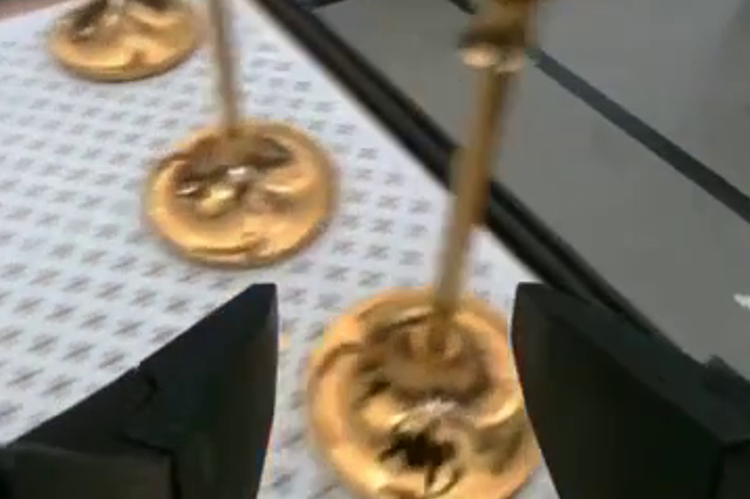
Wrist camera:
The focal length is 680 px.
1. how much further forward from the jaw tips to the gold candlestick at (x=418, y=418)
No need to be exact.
about 4 cm
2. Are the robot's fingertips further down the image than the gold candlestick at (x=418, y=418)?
no
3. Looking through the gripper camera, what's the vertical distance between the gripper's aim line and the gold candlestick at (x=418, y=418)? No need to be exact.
down 6 cm
